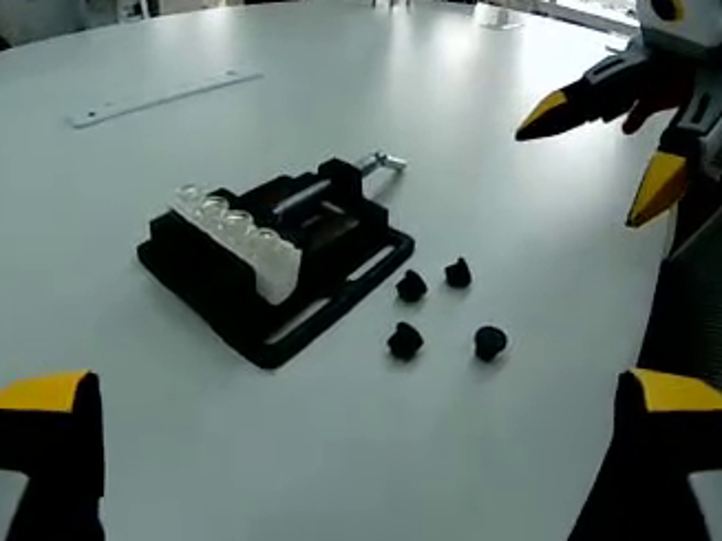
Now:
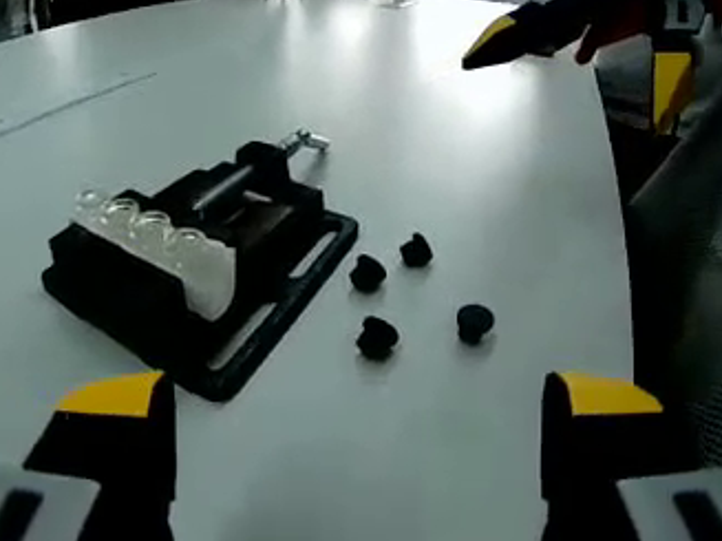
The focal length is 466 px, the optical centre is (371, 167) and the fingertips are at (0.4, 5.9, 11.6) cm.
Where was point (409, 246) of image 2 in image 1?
[453, 268]
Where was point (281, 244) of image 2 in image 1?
[343, 251]
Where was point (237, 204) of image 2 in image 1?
[313, 211]
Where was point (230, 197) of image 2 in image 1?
[308, 205]
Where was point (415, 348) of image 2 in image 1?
[439, 356]
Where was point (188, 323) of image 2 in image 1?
[255, 304]
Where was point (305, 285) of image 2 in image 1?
[358, 288]
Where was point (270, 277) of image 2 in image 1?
[330, 276]
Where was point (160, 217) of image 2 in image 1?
[244, 216]
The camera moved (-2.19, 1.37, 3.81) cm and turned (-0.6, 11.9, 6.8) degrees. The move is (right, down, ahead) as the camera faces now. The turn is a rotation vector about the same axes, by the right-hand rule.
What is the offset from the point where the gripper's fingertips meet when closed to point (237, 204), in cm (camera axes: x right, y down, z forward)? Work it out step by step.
Match in image 1: (313, 211)
Lens distortion: too large to triangulate
Depth by eye ≈ 26.7 cm
Right of the camera ≈ -7.9 cm
Down from the camera ≈ 2.2 cm
From the fingertips = (right, down, depth) - fingertips = (-7.9, 2.2, 26.7) - (0.4, 5.9, 11.6) = (-8.3, -3.7, 15.1) cm
Would the fingertips close on that exact spot? no
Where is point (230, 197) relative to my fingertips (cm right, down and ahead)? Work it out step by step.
Match in image 1: (308, 205)
Lens distortion: too large to triangulate
Depth by eye ≈ 26.0 cm
Right of the camera ≈ -8.1 cm
Down from the camera ≈ 1.8 cm
From the fingertips = (right, down, depth) - fingertips = (-8.1, 1.8, 26.0) - (0.4, 5.9, 11.6) = (-8.5, -4.1, 14.4) cm
Would the fingertips close on that exact spot? no
